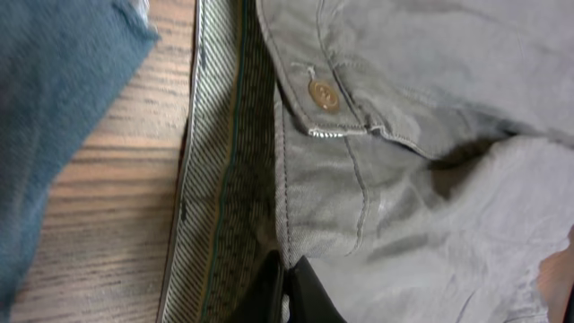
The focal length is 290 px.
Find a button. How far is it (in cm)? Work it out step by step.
Location: (324, 94)
Endpoints: (310, 82), (338, 110)
Span in pixels = √((338 - 310)² + (110 - 82)²) = 40 px
Real span ≈ 2.2 cm
Depth = focal length · real span / span in pixels = 290 · 2.2 / 40 = 15.9 cm
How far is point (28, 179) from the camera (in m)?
0.10
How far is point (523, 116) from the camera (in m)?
0.27
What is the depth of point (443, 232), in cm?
23.9
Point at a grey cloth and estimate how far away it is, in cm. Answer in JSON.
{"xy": [425, 212], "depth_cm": 21.5}
